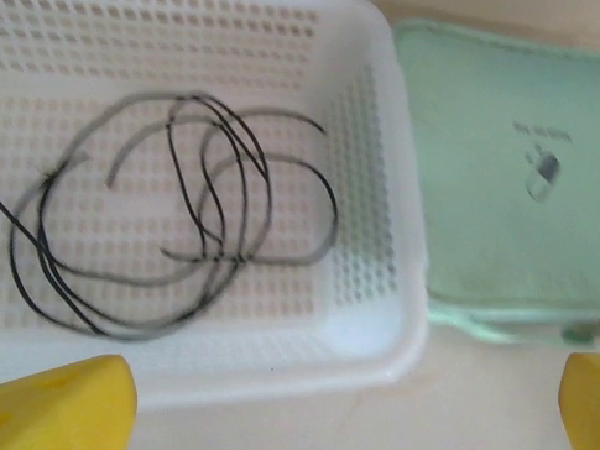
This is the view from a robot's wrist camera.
<question>Tell me the distance from the camera to point column 61, row 375. In millimeters, please. Number only.</question>
<answer>88</answer>
<question>For this image, determine the depth of the basket at column 369, row 312. In millimeters, please. Number only.</question>
<answer>320</answer>
<question>Check whether the distance from the camera to point column 382, row 403 is below 600mm. (Y/N)</question>
<answer>Y</answer>
<question>I want to know how far point column 238, row 134 is from the camera. In millimeters, please. Number only.</question>
<answer>396</answer>
<question>What's the depth to point column 178, row 409? In millimeters, please. Number only.</question>
<answer>342</answer>
<question>How distant is point column 518, row 212 from the basket at column 369, row 312? In millimeters, please. Number only.</question>
<answer>129</answer>
